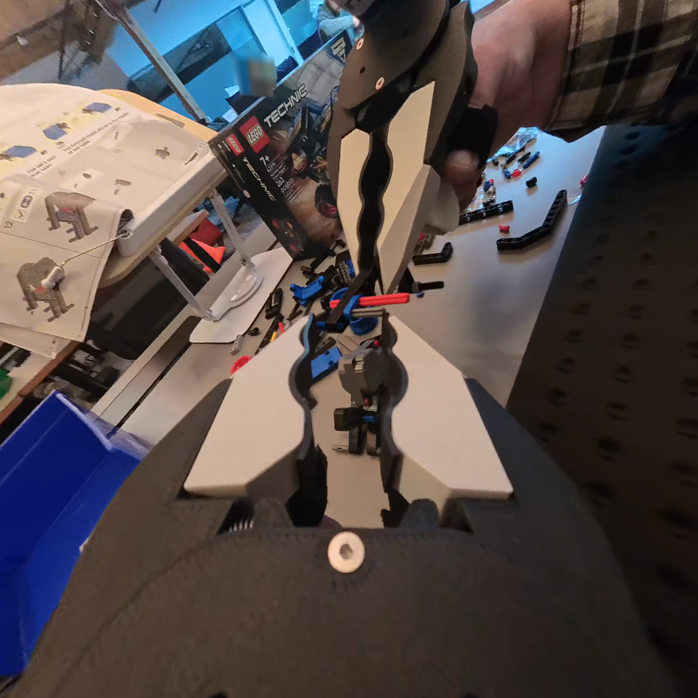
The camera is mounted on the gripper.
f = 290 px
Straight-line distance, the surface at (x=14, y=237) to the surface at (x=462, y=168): 437 millimetres.
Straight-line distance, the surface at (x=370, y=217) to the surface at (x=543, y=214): 208 millimetres.
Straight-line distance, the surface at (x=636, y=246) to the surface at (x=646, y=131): 145 millimetres.
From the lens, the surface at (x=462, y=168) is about 147 millimetres away.
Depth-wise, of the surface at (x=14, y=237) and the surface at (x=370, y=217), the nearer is the surface at (x=370, y=217).
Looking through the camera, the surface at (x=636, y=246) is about 190 millimetres away.
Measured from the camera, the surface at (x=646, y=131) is 247 millimetres away.
